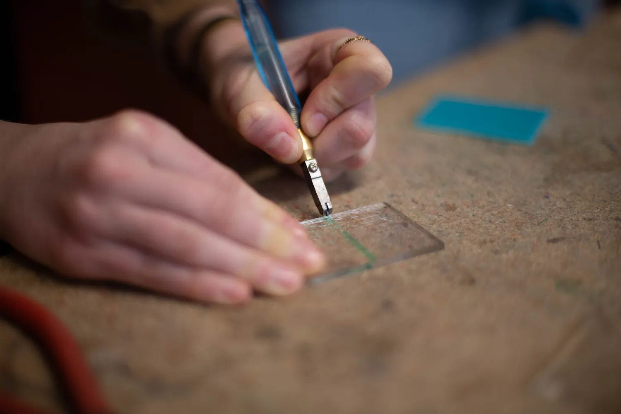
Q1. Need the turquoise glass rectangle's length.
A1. 72 mm.

